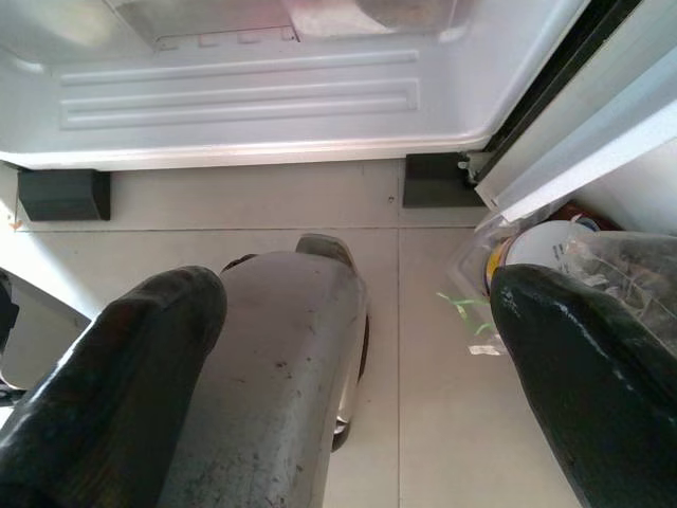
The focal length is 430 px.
tiled floor (x, y): (423,349)
farther target (point (249,417), point (203,200)): Point (203,200)
point (106,85) vs point (276,379) farther: Point (106,85)
